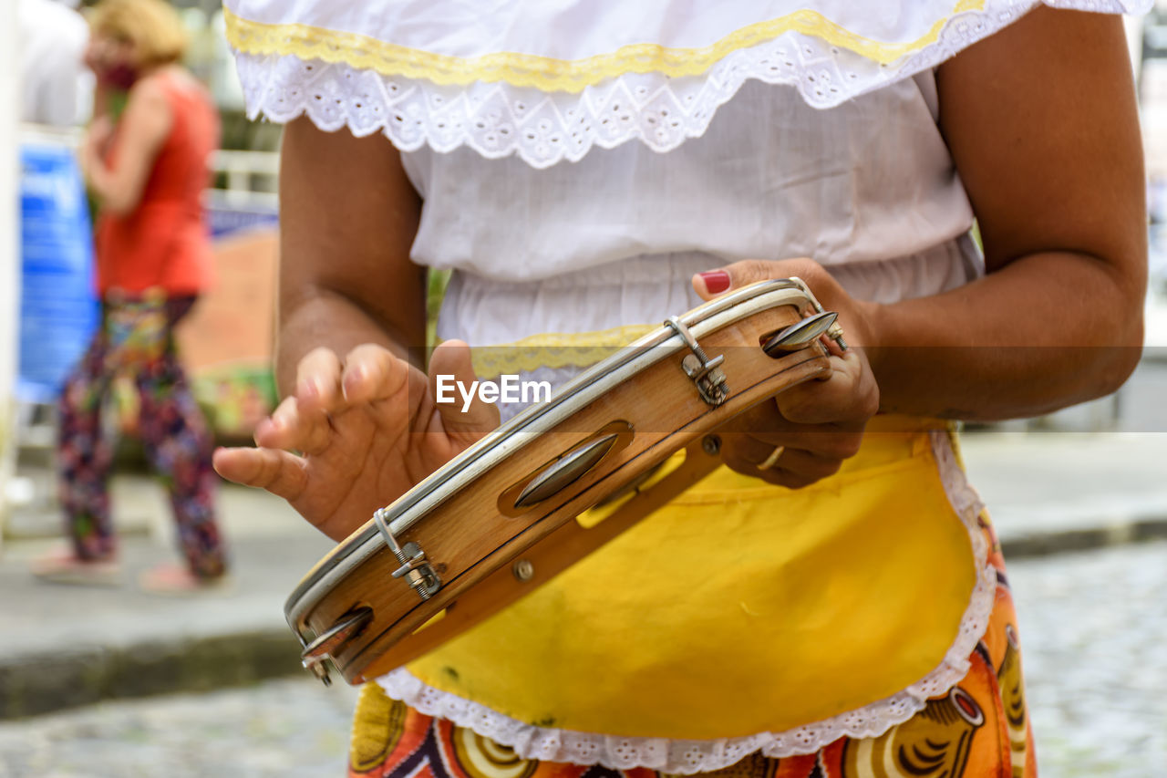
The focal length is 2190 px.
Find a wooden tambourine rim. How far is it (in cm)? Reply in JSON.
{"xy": [523, 433], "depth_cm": 94.3}
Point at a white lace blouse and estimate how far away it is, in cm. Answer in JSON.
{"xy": [697, 212], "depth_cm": 112.9}
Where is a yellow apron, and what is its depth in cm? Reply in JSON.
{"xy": [740, 604], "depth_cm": 111.2}
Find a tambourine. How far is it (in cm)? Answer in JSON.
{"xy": [554, 479], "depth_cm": 94.4}
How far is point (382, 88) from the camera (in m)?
1.143
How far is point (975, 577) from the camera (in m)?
1.159
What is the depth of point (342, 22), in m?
1.141
